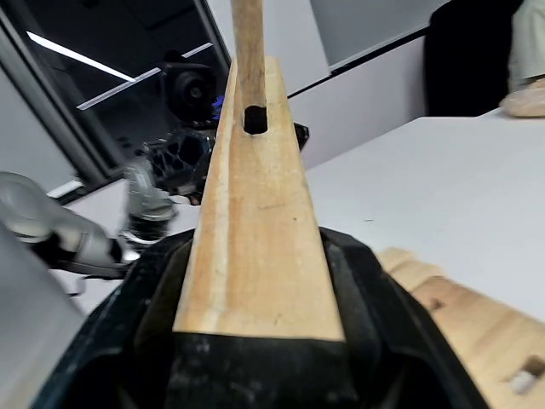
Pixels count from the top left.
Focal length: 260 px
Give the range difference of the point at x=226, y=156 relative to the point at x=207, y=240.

22 millimeters

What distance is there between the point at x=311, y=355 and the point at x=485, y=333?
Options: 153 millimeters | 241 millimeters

241 millimeters

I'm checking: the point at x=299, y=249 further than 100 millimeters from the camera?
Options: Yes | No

No

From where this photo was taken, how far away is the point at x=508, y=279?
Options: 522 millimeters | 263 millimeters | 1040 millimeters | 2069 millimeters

263 millimeters

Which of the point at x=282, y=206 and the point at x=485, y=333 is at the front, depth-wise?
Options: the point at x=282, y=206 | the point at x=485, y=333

the point at x=282, y=206

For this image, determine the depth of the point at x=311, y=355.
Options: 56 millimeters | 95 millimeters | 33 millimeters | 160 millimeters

56 millimeters

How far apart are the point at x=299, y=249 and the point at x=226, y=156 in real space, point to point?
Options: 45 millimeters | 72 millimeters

45 millimeters

